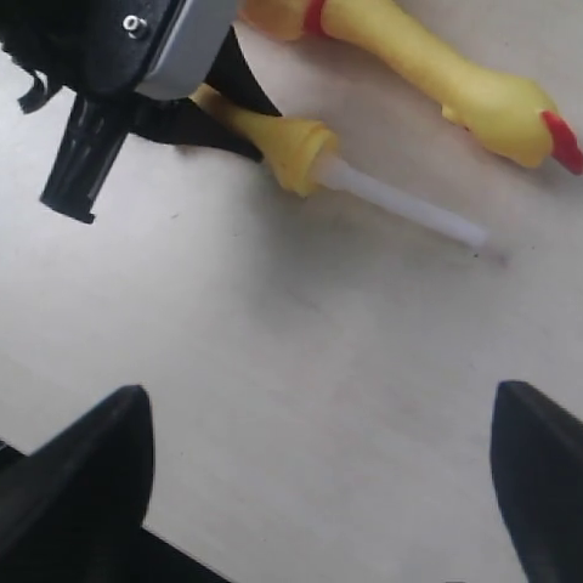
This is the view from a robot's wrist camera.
<question>teleop check: sideways distance from claw to the large yellow rubber chicken seen at (511, 115)? Tell me briefly.</question>
<answer>Looks like 9.2 centimetres to the right.</answer>
<question>Along the gripper's pointing direction, would the large yellow rubber chicken seen at (511, 115) lie beyond a 29 centimetres advance? Yes or no?</question>
<answer>no</answer>
<question>What up/down adjustment of the end effector, in its own frame, centers it on the large yellow rubber chicken seen at (511, 115)? Tell me briefly.</question>
<answer>Around 4.0 centimetres up, I think.</answer>
